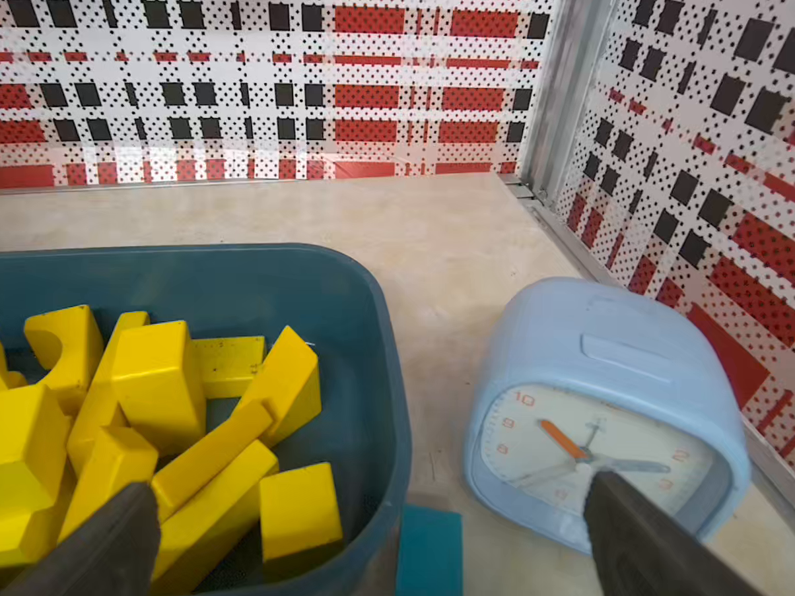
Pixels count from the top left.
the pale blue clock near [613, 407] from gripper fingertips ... 10.8 centimetres
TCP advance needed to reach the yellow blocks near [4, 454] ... 4.1 centimetres
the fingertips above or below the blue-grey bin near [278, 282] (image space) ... below
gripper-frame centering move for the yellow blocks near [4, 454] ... left: 12.1 centimetres; down: 3.0 centimetres
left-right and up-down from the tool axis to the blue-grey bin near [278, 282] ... left: 5.3 centimetres; down: 3.5 centimetres
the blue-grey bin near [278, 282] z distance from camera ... 25.4 centimetres
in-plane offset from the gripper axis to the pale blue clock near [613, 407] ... right: 8.7 centimetres; down: 2.7 centimetres
